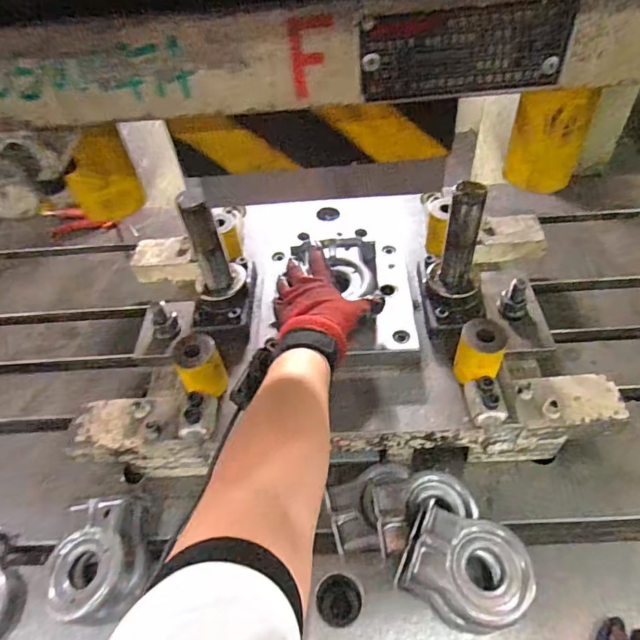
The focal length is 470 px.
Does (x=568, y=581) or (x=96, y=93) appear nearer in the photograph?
(x=96, y=93)

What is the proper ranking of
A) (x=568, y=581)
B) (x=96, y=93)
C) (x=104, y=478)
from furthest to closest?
(x=104, y=478) > (x=568, y=581) > (x=96, y=93)

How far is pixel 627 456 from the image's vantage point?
0.585m

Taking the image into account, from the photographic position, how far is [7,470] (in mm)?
654

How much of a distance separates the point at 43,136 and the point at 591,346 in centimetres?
70.3

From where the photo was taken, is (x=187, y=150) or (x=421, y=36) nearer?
(x=421, y=36)

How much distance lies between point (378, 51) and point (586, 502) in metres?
0.578

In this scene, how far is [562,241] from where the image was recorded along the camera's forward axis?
0.873m

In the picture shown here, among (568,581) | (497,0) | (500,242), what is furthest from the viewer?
(500,242)

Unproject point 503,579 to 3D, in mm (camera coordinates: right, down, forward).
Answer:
(188, 267, 474)

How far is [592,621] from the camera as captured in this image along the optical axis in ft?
1.562

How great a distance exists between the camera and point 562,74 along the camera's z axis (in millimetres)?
232

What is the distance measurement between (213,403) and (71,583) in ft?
0.821

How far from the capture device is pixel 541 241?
723 millimetres

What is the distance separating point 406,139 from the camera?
351 millimetres

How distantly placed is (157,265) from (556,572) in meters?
0.698

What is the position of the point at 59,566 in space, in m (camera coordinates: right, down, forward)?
(-0.290, 0.274, 0.527)

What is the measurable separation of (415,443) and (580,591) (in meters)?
0.228

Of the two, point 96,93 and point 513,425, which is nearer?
point 96,93

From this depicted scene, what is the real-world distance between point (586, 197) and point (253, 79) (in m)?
0.915

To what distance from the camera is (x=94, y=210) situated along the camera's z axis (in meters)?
0.368

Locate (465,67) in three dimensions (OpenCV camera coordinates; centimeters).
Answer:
(7.2, -12.4, 23.0)

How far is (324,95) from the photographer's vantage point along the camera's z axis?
240 mm
